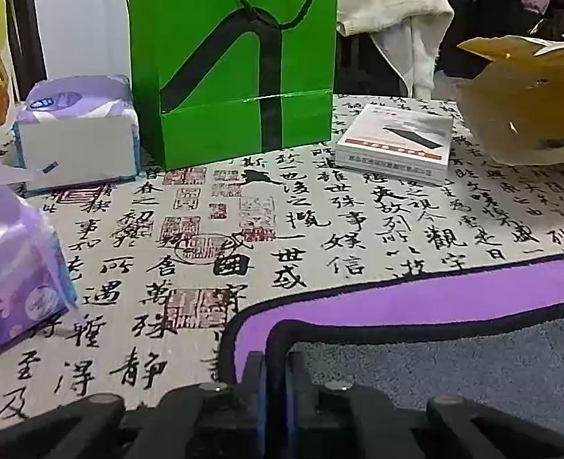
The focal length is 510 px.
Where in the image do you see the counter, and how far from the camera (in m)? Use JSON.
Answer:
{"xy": [346, 221], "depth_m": 0.352}

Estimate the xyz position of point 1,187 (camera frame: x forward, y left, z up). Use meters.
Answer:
(0.222, 0.139, 0.021)

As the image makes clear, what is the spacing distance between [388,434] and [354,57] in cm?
135.7

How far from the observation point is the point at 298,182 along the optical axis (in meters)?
0.403

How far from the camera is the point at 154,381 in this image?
220mm

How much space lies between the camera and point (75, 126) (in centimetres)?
35.9

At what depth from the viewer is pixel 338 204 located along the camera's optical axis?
37.4 cm

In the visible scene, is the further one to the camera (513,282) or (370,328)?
(513,282)

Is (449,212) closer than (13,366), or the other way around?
(13,366)

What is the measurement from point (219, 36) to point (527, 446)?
0.381 metres

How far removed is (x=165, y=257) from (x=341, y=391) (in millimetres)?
221

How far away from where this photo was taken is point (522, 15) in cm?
252.4

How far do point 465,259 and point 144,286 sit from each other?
202mm

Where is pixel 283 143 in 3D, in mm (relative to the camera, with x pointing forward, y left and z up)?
(463, -1, 79)

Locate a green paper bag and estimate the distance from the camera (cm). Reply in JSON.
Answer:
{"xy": [235, 5], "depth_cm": 38.1}

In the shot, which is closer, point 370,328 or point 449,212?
point 370,328

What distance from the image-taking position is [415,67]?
127.9 cm

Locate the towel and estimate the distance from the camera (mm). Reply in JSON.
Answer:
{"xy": [515, 363], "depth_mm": 212}

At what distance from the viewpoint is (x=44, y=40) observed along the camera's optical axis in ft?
3.652

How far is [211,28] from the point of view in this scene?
0.381m
